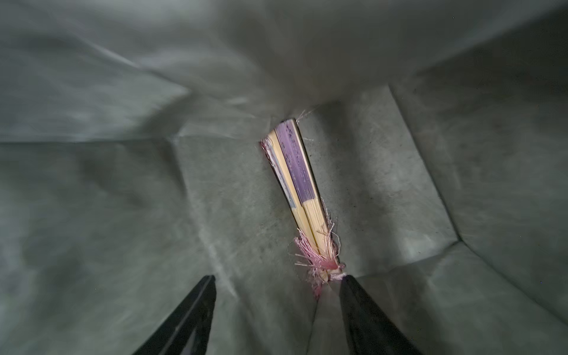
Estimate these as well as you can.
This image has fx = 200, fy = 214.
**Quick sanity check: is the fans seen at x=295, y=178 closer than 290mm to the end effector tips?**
yes

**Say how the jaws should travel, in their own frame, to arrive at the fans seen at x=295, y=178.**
20mm right, 34mm down and 173mm forward

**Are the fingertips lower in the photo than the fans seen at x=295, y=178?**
yes

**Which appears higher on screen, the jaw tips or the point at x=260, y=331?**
the jaw tips

